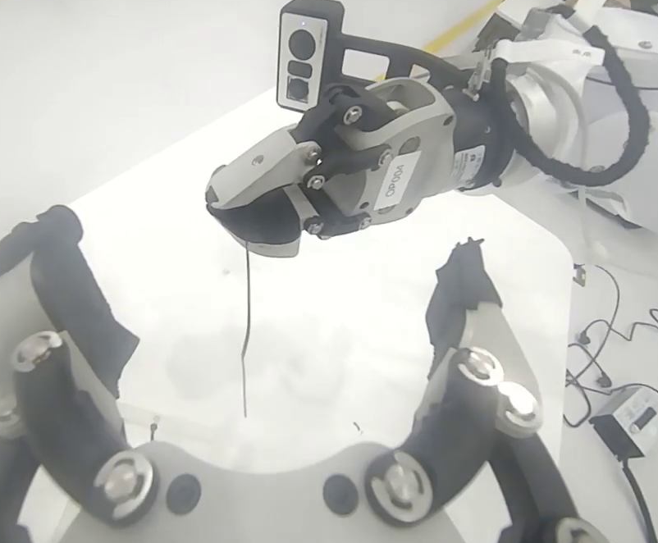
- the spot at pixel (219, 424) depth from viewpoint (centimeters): 33.4
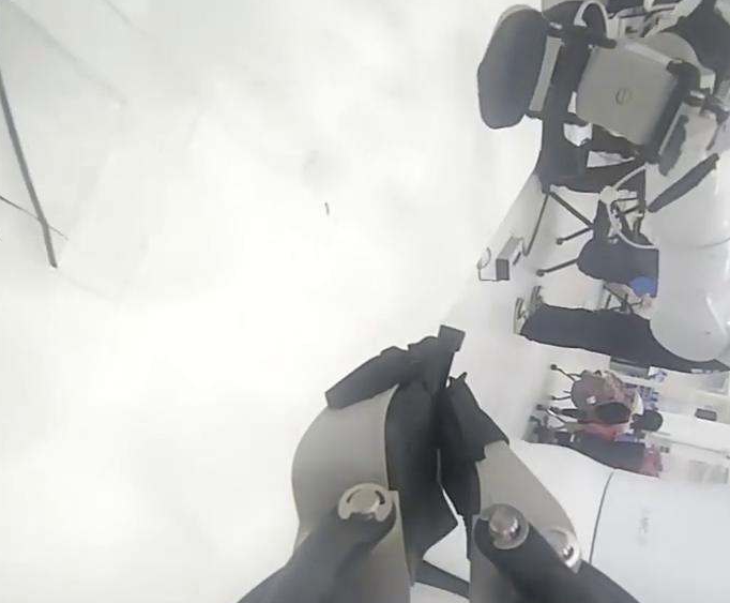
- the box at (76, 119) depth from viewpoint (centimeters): 24.0
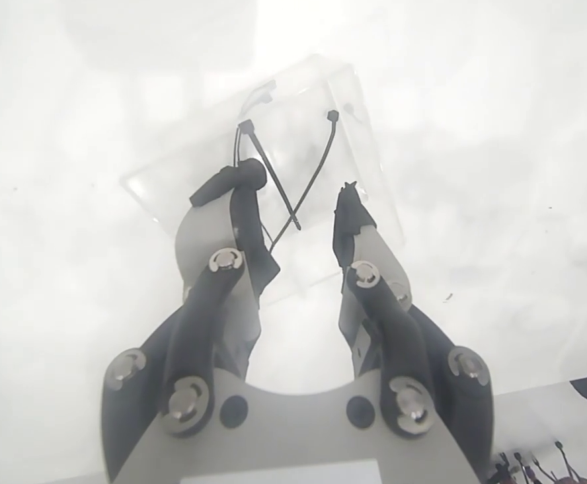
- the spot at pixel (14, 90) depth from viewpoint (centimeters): 12.1
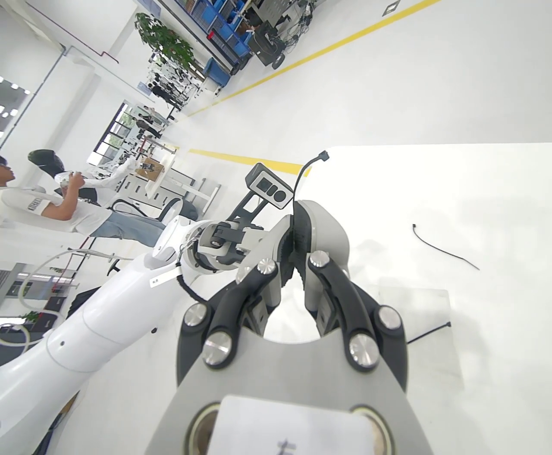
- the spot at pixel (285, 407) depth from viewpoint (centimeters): 4.8
